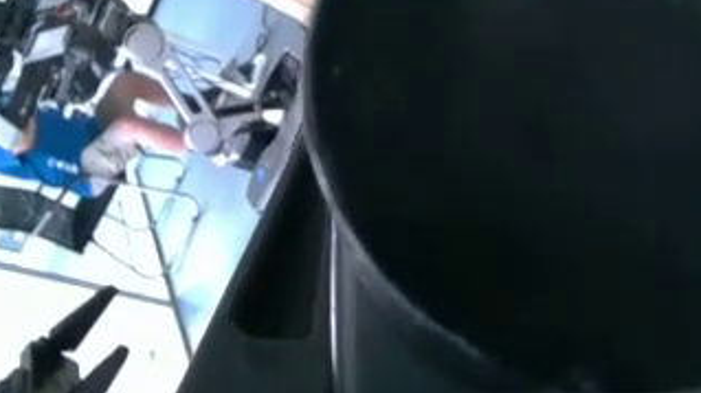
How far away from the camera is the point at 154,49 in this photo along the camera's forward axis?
82.09 inches

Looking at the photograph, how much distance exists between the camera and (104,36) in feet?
5.932

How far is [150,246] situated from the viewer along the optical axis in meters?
3.670

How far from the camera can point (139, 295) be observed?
324.6 cm

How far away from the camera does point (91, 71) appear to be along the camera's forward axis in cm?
197.8
